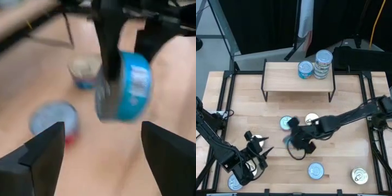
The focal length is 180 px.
Relative to the gripper, the cream-topped tin seen at x=83, y=71 is on the left.
Centering the claw on the blue tin seen at x=126, y=87 means moving it 3.0 centimeters right and 0.8 centimeters up.
The blue tin seen at x=126, y=87 is at a depth of 16.8 centimeters.
